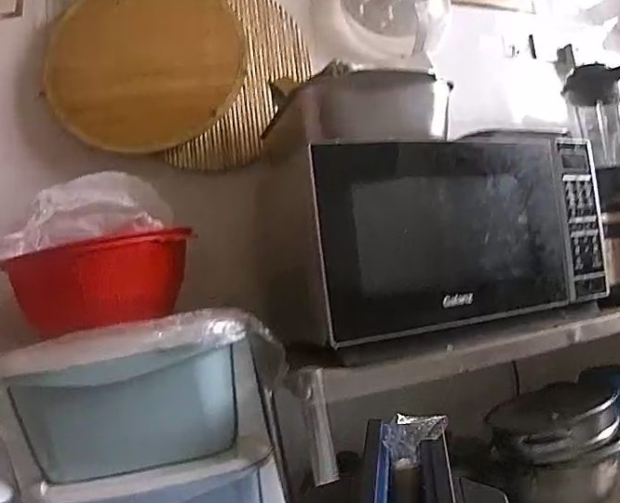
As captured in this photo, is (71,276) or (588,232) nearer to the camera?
(71,276)

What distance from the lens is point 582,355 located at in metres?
1.220

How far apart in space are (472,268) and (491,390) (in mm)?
489

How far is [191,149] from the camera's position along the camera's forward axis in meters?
1.006

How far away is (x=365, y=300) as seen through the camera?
71.1cm

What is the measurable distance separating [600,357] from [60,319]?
1.176m

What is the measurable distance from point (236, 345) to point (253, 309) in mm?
305

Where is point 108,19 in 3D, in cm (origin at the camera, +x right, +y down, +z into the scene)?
(-39.0, -43.7, 97.0)

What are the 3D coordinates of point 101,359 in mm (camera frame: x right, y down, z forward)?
(-240, 117, 615)

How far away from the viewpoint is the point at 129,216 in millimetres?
758

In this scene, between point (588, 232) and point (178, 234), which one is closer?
point (178, 234)

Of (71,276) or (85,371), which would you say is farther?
(71,276)

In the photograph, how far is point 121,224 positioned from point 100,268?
0.261 ft

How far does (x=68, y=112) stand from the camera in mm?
936

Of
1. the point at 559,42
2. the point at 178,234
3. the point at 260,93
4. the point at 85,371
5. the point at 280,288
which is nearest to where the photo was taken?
the point at 85,371

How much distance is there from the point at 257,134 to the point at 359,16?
1.180 feet

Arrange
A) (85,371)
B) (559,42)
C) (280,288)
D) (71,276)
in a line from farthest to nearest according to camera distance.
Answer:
(559,42) > (280,288) > (71,276) > (85,371)

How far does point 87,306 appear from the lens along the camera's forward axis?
0.674 meters

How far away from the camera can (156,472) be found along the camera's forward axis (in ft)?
2.150

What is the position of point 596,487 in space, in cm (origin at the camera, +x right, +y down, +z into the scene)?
(45.1, 37.9, 77.7)

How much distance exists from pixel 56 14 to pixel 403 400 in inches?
40.29

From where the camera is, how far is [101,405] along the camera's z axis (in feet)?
2.077

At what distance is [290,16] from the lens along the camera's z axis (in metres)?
1.092
